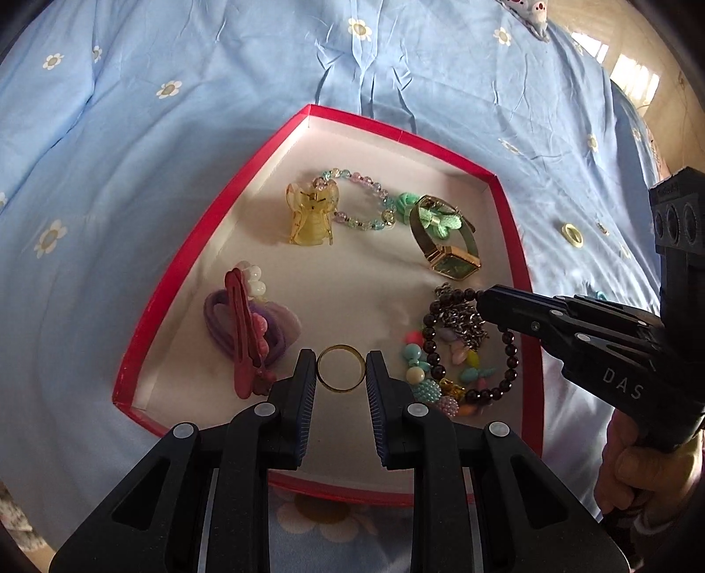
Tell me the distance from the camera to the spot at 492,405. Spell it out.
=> Thirteen centimetres
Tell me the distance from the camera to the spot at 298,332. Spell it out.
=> Twelve centimetres
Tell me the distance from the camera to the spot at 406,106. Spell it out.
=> Thirty-four centimetres
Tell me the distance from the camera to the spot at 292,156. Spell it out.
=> Twenty-one centimetres
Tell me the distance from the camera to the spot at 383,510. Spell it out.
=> Nine centimetres
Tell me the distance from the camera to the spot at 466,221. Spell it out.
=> Nineteen centimetres
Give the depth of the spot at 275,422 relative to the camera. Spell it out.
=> Seven centimetres
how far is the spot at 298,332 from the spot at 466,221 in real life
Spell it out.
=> Fifteen centimetres
